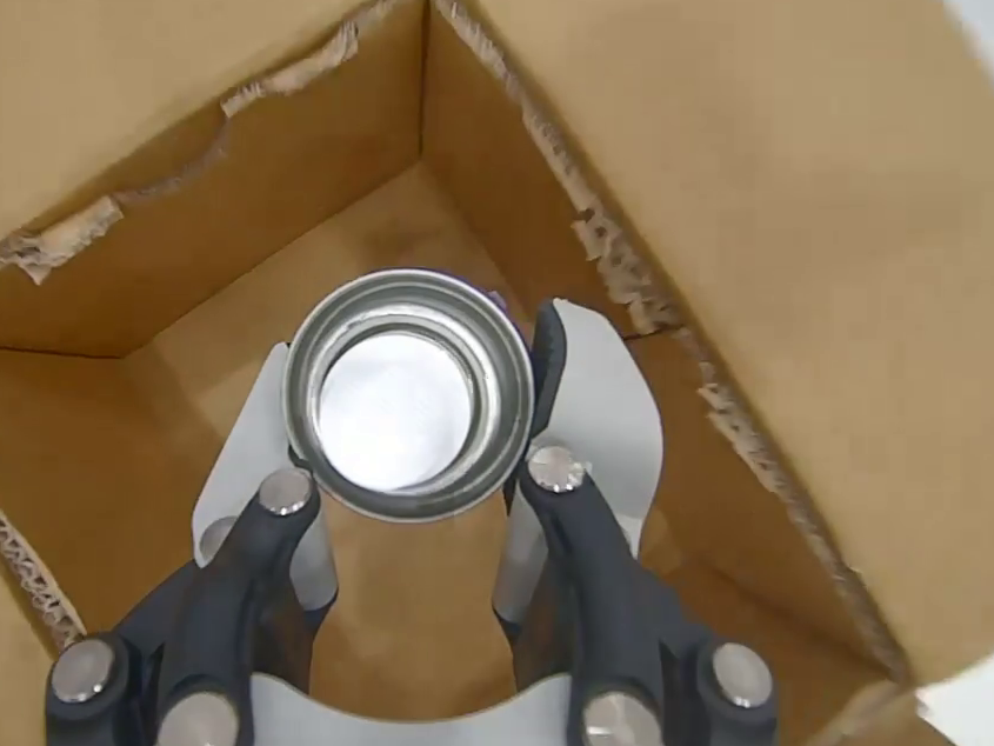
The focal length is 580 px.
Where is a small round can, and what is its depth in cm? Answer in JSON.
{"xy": [414, 367], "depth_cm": 9.7}
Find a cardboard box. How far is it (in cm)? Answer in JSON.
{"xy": [111, 0], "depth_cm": 18.3}
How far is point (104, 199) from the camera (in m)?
0.199
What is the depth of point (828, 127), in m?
0.177
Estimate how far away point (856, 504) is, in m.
0.179
